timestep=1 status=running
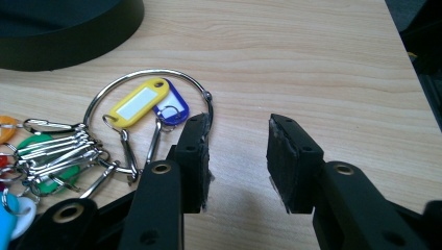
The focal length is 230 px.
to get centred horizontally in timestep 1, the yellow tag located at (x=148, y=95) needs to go right.
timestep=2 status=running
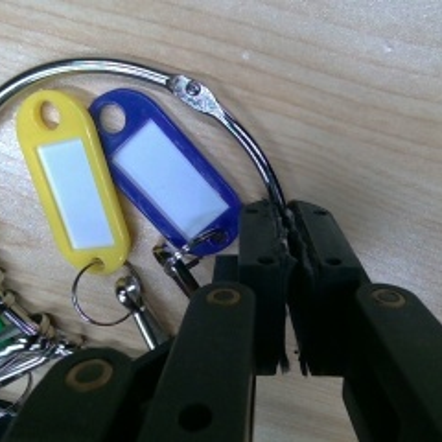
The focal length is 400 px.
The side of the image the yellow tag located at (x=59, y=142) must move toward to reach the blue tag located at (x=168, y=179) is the right.
